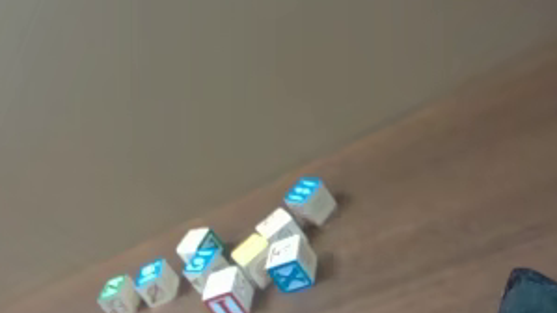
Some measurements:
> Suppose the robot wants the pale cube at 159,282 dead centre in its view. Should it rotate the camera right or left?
left
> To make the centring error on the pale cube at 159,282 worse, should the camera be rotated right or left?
right
